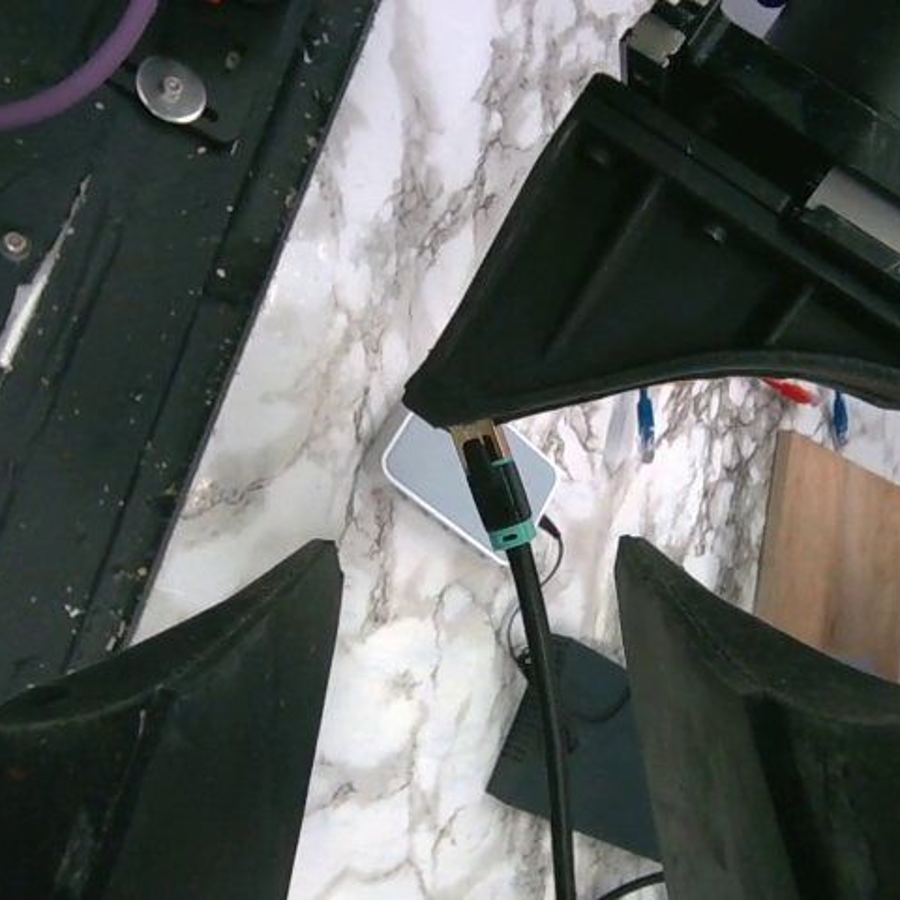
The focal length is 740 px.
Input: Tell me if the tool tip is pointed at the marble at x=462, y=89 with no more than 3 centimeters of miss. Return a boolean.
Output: False
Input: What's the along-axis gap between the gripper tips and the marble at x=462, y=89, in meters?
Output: 0.371
